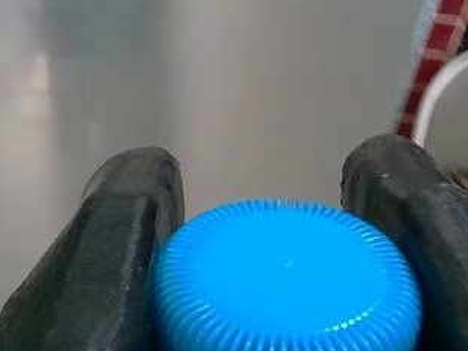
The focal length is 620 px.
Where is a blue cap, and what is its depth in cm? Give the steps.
Location: (287, 309)
Edges: (158, 338), (415, 338)
Apparent size = 415 - 158 = 257 px
Real size ≈ 2.7 cm
Depth = focal length × real size / apparent size = 620 × 2.7 / 257 = 6.5 cm
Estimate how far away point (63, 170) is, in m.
0.307
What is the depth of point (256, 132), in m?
0.328
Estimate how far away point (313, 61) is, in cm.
31.8
